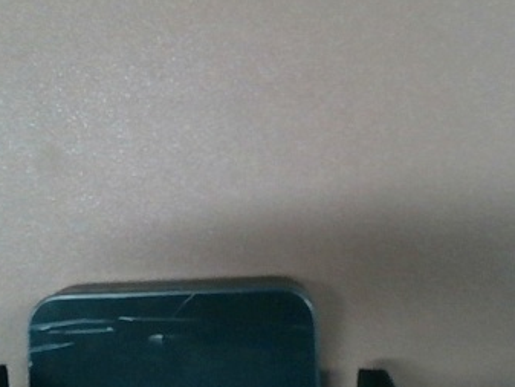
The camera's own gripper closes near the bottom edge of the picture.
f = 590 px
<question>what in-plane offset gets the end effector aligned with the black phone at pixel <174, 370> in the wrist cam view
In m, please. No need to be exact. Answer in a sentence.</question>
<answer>That's 0.00 metres to the left and 0.01 metres up.</answer>
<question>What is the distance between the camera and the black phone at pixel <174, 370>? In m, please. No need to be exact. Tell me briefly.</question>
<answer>Around 0.15 metres.</answer>
